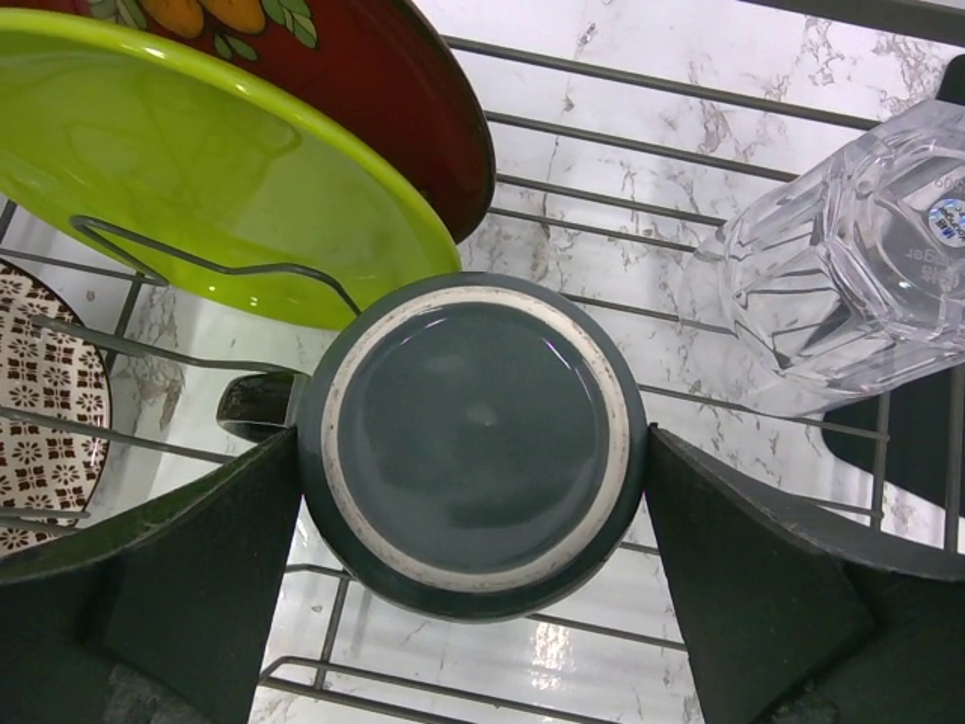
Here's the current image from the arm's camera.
Q: Looking at this image, is the dark grey mug too wide for a gripper whose fingers open to 0.1m?
(A) Yes (B) No
A: B
Q: The small patterned bowl located at x=45, y=406 doesn't move. Which way, right or left, does the lime-green plate located at x=196, y=166 need to travel in the image to reach it?
(A) left (B) right
A: A
Q: To get to the dark grey mug in this view, which way must the lime-green plate located at x=196, y=166 slide, left or right?
(A) left (B) right
A: B
Q: Seen from the camera, does the small patterned bowl located at x=45, y=406 appear farther or closer than the lime-green plate located at x=196, y=166?
(A) farther (B) closer
A: A
Q: Choose right or left: where is the small patterned bowl located at x=45, y=406 relative to the dark red bowl located at x=431, y=106 in the photo?
(A) right (B) left
A: B
Q: The dark grey mug is fixed. To meet it, should the small patterned bowl located at x=45, y=406 go farther from the camera or closer to the camera? Choose one of those two.
(A) farther (B) closer
A: B
Q: Which direction on screen, down or up, brings the dark red bowl located at x=431, y=106 to the dark grey mug?
(A) down (B) up
A: A
